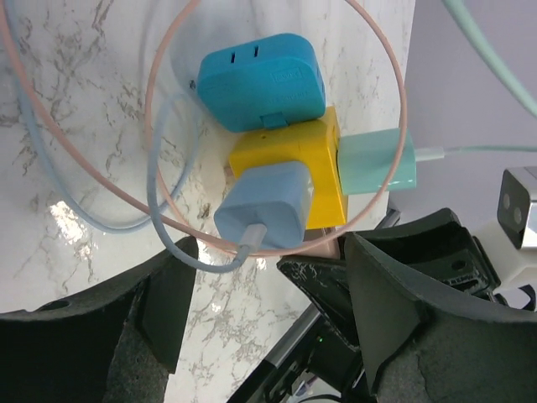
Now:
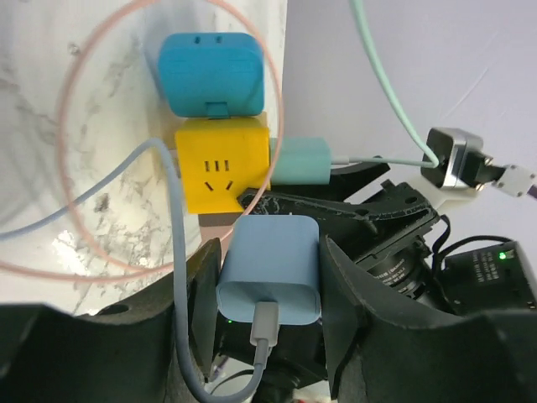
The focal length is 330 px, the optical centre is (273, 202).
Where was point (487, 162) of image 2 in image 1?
out of view
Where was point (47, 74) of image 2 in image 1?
[168, 104]
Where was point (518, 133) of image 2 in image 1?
out of view
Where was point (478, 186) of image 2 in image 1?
out of view
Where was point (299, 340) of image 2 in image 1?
hidden
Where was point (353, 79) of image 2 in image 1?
[489, 96]
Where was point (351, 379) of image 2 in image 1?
on the gripper
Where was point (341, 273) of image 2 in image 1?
on the gripper
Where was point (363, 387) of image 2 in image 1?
on the gripper
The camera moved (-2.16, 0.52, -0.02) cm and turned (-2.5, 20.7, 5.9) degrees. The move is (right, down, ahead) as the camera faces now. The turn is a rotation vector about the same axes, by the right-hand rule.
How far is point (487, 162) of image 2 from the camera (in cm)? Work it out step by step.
Same point in image 1: out of view, so can't triangulate
Depth by eye ~ 22.6 cm
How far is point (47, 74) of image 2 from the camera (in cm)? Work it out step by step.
Same point in image 1: (168, 104)
Lens distortion: small
Without the rotation = (168, 104) rotated by (2.5, -20.7, -5.9) degrees = (-5, 85)
Parallax in x = -5 - 47 = -52 px
Pixels from centre = -5 - 273 = -278 px
Depth = (focal length * move right - pixels from centre * move ahead) / parallax = (330 * (-2.16) - (-278) * (-0.02)) / (-52) = (-712.8 - 5.56) / (-52) = -718.36 / (-52) = 13.8 cm
